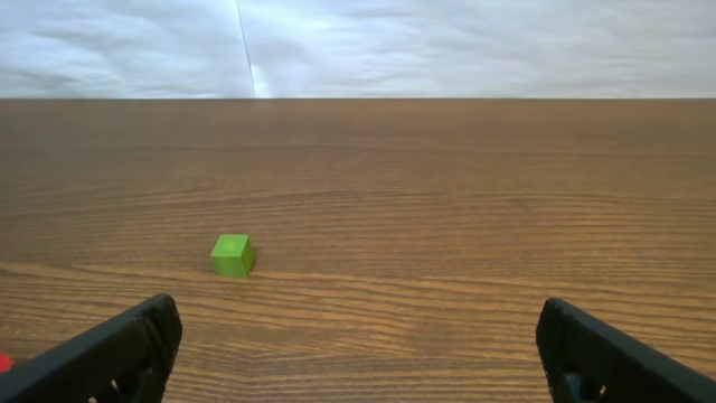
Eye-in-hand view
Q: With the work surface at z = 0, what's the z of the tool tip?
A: 16.2 cm
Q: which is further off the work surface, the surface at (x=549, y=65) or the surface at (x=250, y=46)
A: the surface at (x=250, y=46)
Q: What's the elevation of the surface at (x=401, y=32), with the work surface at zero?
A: 10.6 cm
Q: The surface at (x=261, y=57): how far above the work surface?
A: 7.1 cm
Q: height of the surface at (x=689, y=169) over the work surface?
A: 0.0 cm
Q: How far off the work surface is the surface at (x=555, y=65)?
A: 5.2 cm
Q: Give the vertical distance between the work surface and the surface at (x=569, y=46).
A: 8.3 cm
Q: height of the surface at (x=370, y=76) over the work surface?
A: 3.6 cm
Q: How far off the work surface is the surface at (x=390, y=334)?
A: 0.0 cm
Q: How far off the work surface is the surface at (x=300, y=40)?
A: 9.6 cm
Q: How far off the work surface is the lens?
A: 24.7 cm
